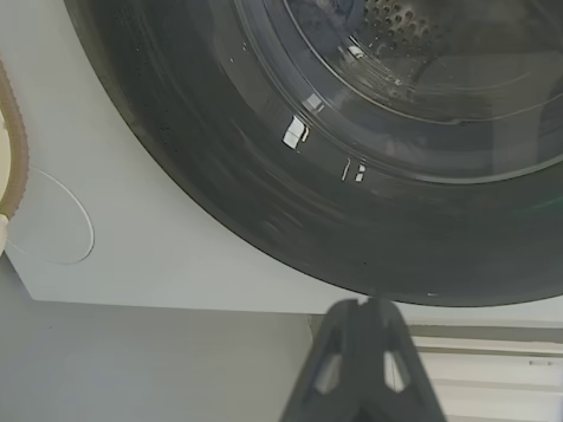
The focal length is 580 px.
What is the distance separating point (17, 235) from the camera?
1.831ft

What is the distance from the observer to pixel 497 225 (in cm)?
38.4

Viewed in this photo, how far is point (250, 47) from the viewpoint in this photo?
39.5 centimetres

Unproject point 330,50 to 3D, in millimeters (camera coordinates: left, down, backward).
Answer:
(-35, -113, -403)

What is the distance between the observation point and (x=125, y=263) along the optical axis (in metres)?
0.540

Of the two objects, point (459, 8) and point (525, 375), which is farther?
point (525, 375)

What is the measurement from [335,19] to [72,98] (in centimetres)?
20.4

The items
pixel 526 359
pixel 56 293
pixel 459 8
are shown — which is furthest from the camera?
pixel 526 359

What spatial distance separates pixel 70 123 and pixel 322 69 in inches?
7.84

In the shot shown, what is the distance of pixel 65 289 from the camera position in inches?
23.06

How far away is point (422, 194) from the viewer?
39.4 cm

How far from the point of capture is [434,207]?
39.3cm

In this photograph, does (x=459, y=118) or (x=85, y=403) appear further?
(x=85, y=403)

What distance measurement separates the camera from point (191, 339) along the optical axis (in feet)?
3.199

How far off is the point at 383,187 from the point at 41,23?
0.861 ft

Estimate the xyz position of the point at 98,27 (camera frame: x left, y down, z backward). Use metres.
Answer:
(0.110, -0.112, -0.372)
